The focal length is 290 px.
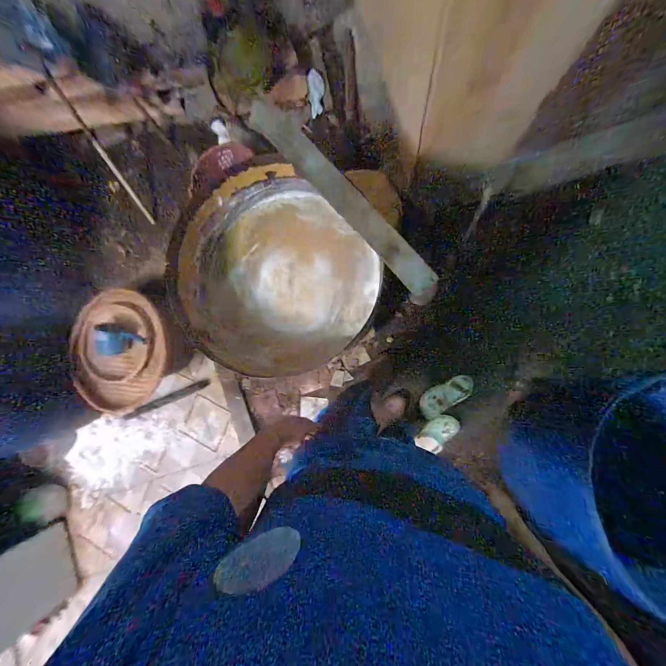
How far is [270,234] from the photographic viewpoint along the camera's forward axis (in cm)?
95.3

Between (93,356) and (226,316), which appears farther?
(93,356)

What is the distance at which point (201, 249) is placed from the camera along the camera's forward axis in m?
0.932

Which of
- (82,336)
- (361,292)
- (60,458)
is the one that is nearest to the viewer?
(361,292)

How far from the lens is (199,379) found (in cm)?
162.4

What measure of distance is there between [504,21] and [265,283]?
3.108 feet

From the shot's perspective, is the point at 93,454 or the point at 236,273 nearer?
the point at 236,273

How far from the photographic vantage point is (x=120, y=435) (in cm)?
182.3

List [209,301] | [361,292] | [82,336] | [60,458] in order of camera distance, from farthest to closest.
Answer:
[60,458], [82,336], [209,301], [361,292]

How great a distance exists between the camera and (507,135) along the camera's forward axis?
2.740 ft

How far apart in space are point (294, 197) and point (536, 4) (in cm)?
70.1

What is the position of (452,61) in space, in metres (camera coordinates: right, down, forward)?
(0.393, -0.891, 0.945)

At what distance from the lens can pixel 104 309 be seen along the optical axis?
134.7cm

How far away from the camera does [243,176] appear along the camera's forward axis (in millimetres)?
848

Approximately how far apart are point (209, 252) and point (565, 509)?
3.944ft

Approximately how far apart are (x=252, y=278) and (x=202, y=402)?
1033 millimetres

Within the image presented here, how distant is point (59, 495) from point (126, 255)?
148.2 cm

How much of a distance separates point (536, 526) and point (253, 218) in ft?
3.829

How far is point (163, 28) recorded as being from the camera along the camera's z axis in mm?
1158

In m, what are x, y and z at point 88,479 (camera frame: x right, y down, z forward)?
(-1.404, 0.840, 1.655)

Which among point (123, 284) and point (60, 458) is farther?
point (60, 458)

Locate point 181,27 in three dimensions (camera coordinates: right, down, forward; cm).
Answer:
(-60.8, -122.4, 115.6)

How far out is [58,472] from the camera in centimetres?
169.4
